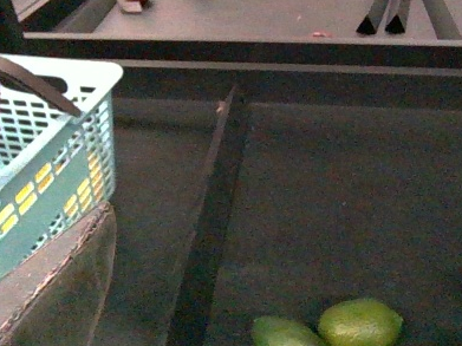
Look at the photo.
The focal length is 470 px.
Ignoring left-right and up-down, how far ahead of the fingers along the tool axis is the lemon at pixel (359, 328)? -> Approximately 0.215 m.
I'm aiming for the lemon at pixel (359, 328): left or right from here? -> Right, no doubt.
